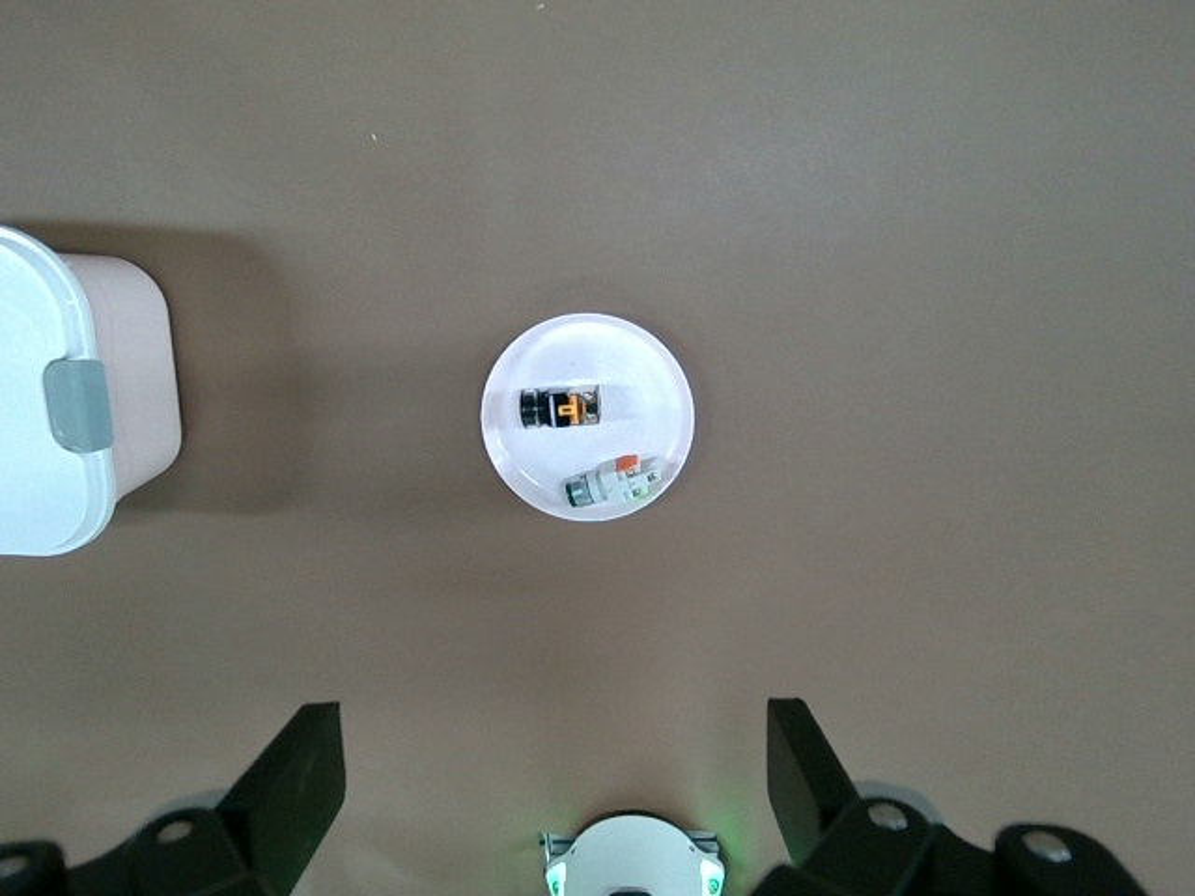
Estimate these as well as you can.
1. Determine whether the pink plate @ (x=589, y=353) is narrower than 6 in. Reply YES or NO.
NO
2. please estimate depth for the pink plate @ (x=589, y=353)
62.5 cm
